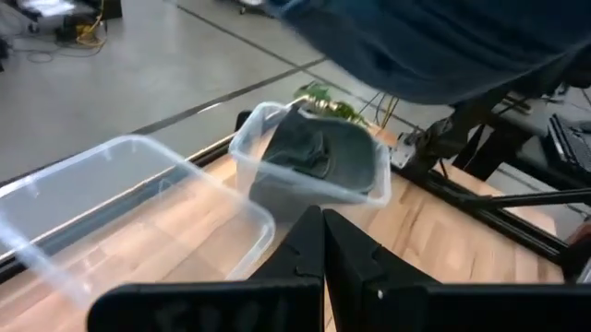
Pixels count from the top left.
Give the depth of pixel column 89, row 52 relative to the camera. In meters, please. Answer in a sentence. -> From the viewpoint of this photo, pixel column 89, row 52 is 2.546 meters away.
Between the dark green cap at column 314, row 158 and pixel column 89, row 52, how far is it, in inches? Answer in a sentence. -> The estimated distance from the dark green cap at column 314, row 158 to pixel column 89, row 52 is 113.2 inches.
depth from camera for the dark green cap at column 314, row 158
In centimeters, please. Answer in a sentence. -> The range from the camera to the dark green cap at column 314, row 158 is 55.8 centimeters.
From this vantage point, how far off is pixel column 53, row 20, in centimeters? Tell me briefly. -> Pixel column 53, row 20 sits 255.2 centimeters from the camera.
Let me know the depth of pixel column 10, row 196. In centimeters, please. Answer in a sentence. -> The range from the camera to pixel column 10, row 196 is 30.9 centimeters.
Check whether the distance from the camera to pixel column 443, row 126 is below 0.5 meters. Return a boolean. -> False
